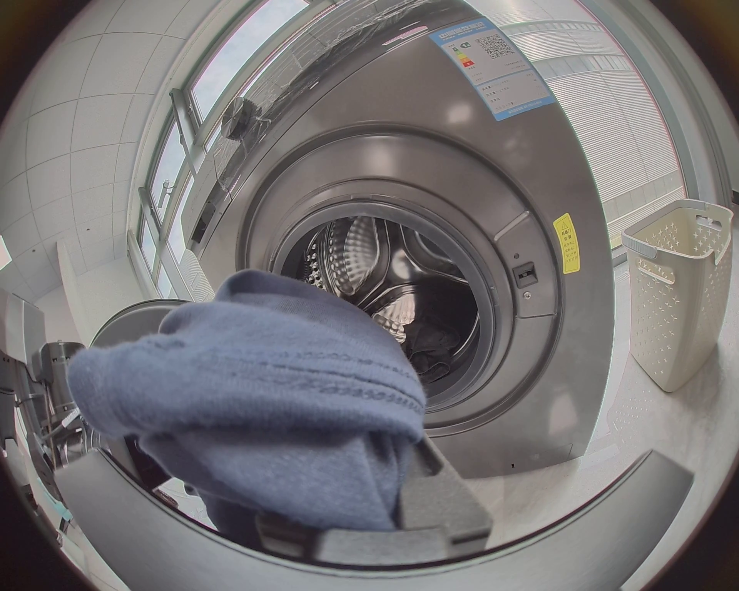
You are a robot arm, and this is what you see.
Query: Report the depth value at point (549, 352). Answer in cm.
Result: 17.3 cm
Query: How far is point (440, 379) to point (313, 133), in cm?
Result: 36.7 cm
Query: In this photo, does point (440, 379) lie less than 18 cm from the point the shot was taken from? Write 1 for yes and 0 for no.
Result: 0
Query: Work out whether point (481, 234) or point (435, 392) is the more distant one.
Result: point (435, 392)
Query: which is deeper point (512, 194) or point (313, 133)
Result: point (313, 133)
Query: What distance separates point (459, 388) from the camera, in cm?
Result: 24.0 cm
Query: How much distance lies between point (459, 388) and point (435, 392), point to point, in cm?
Result: 4.4 cm
